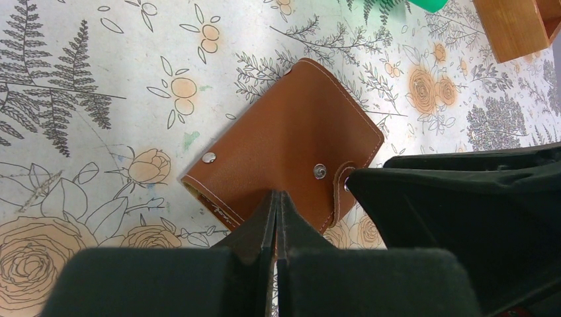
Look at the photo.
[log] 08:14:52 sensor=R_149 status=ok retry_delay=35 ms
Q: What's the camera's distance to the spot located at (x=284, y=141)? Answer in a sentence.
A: It's 156 mm away.
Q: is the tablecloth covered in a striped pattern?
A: no, it's printed with flowers and leaves, not stripes.
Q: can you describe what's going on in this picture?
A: a brown leather-looking item with metal snaps is lying on a pale surface printed with flowers and ferns. dark gripper fingers reach in from the bottom and right, close to it. part of a wooden box and something green show at the top edge.
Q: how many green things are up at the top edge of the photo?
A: there's one green thing at the top edge.
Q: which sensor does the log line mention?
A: the log line mentions sensor R_149.
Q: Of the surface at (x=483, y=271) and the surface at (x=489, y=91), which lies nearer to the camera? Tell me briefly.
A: Should be the surface at (x=483, y=271).
